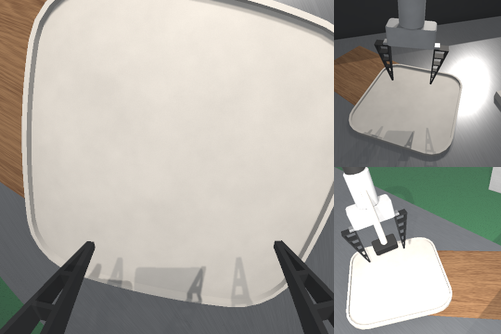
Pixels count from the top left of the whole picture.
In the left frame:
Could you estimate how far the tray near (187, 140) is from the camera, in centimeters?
Maybe 20.8 centimeters.
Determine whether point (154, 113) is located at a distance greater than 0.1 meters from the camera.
Yes
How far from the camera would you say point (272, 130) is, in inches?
Its depth is about 7.7 inches.
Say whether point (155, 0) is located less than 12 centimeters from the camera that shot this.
No
